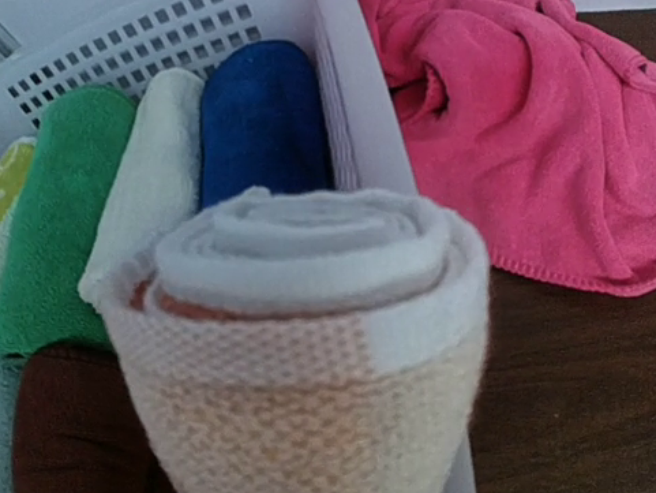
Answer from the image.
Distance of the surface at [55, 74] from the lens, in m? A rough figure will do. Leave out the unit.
0.23
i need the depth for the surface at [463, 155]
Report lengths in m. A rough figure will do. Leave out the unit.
0.21
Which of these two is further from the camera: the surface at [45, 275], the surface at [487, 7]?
surface at [487, 7]
